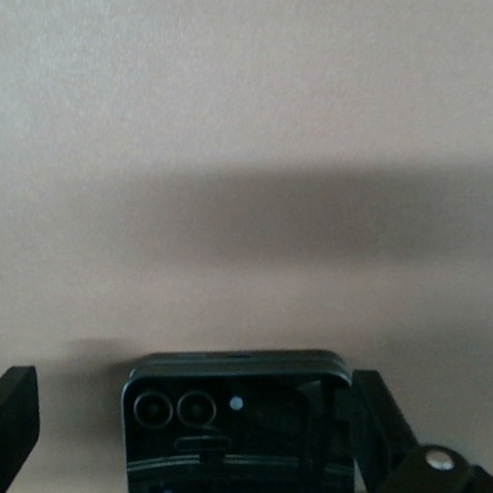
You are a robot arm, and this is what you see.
**Question:** Relative to the gripper's current aim, how far over and up or down is the small squarish black flip phone @ (240,434)? I need it in centimetres.
**Answer:** 1.3 cm to the right / 1.7 cm down

**Question:** What depth does the camera see the small squarish black flip phone @ (240,434) at? I need it in centimetres.
**Answer:** 16.5 cm

